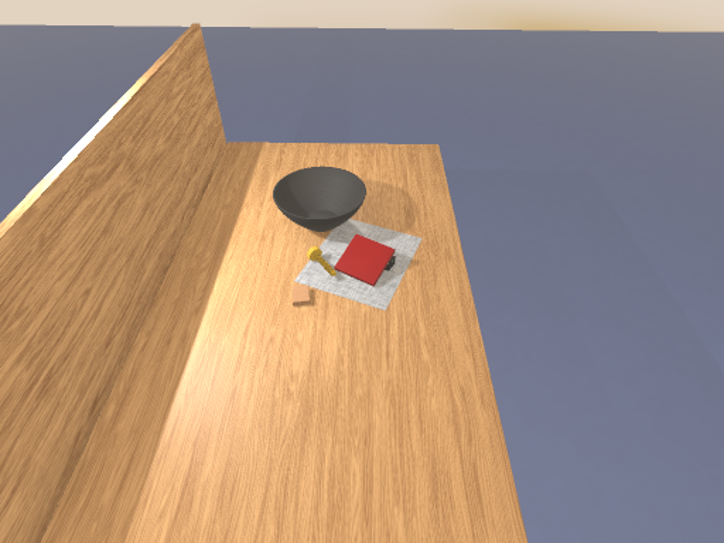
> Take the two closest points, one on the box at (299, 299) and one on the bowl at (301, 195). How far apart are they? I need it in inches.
6 inches
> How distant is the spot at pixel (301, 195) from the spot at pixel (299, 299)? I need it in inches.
15 inches
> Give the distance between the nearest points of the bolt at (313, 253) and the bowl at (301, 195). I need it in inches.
2 inches
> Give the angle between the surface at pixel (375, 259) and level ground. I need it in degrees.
19°
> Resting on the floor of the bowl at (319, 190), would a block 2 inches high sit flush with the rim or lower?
yes
